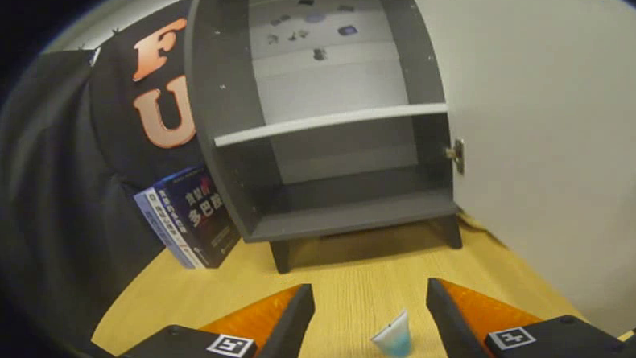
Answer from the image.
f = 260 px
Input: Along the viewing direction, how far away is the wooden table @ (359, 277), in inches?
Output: 18.5
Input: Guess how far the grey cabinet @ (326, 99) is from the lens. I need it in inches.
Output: 27.5
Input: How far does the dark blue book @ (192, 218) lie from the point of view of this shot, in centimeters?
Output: 58.8
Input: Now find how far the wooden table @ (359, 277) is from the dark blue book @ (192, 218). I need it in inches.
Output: 16.5
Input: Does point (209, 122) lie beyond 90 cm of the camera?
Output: Nope.
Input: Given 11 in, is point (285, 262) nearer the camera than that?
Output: Nope.
